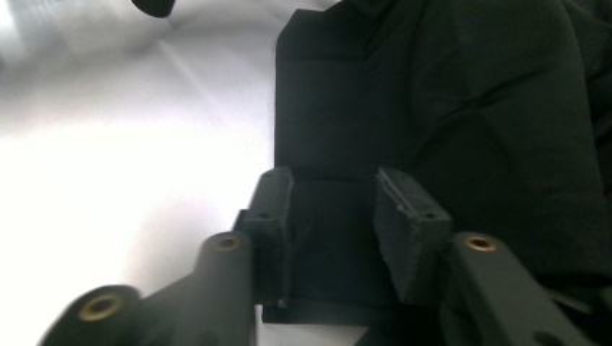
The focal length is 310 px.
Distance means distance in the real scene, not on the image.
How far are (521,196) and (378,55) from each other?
0.341ft

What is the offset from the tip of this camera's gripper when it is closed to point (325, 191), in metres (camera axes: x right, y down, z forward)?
(-0.001, 0.001, 0.012)

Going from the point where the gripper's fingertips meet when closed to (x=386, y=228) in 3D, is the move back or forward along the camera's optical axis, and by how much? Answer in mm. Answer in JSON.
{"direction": "back", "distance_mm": 23}

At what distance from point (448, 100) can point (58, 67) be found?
0.229m

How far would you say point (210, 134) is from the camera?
0.157 metres

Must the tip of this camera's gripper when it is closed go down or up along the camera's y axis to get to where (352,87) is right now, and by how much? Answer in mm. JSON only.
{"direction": "up", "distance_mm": 51}

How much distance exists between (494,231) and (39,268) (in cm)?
17.7

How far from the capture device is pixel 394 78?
0.162m

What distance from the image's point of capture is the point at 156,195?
143 millimetres

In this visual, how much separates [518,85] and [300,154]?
0.090 m

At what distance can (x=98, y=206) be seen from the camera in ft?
0.471

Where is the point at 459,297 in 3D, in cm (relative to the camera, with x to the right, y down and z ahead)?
(3.1, 2.5, 6.3)

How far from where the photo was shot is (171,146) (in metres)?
0.156

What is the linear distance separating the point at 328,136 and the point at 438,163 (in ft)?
0.160

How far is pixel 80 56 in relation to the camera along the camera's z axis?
0.656 ft

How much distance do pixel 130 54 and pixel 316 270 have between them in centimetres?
18.3

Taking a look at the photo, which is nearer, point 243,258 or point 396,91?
point 243,258

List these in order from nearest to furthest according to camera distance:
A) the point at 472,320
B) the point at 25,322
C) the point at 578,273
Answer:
the point at 472,320, the point at 578,273, the point at 25,322

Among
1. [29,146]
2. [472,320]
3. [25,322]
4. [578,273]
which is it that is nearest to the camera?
[472,320]

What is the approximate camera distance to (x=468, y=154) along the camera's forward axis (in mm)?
116

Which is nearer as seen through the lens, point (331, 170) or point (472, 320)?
point (472, 320)

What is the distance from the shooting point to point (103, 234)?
137 millimetres

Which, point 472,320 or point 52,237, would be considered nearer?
point 472,320

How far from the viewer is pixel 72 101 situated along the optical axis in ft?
0.591

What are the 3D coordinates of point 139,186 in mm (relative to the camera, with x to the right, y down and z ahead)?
(-78, 7, 147)

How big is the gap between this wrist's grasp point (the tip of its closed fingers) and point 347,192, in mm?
13

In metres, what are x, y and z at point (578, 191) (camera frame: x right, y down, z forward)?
(0.083, 0.006, 0.095)
